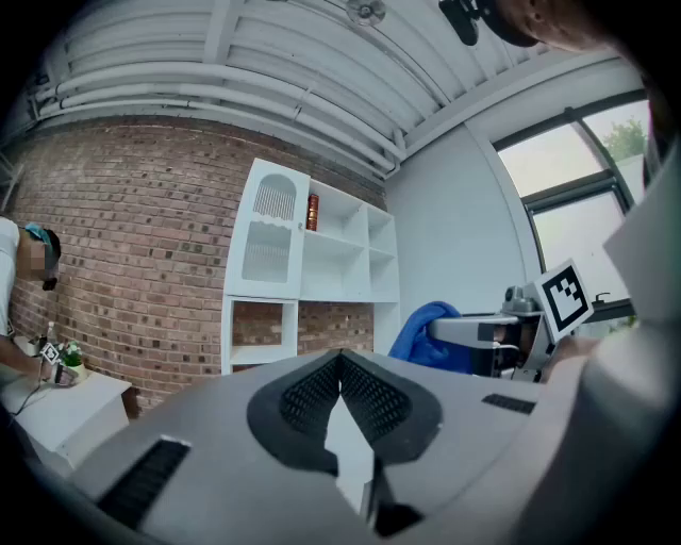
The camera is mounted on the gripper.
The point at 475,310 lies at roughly 912 millimetres from the camera.
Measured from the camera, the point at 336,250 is 995 millimetres away.
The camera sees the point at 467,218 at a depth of 1005 millimetres.
